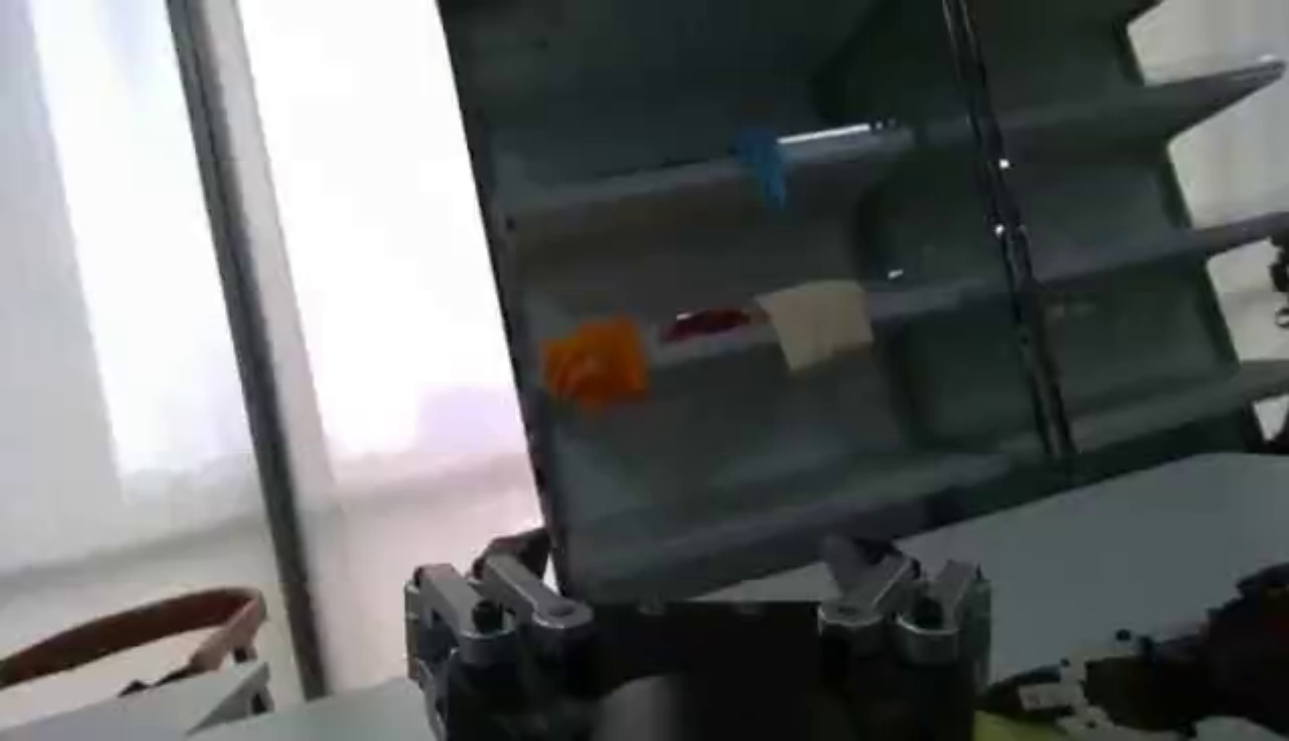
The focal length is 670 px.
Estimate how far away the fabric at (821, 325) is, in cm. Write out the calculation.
True size ≈ 14.9 cm
Endpoints: (806, 285), (833, 356)
Size in the image = sqrt((833 - 806)^2 + (356 - 285)^2) = 76 px
Depth = focal length * true size / size in the image = 670 * 14.9 / 76 = 131.4 cm
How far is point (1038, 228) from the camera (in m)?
1.776
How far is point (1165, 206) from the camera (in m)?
1.836
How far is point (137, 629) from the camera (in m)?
1.554
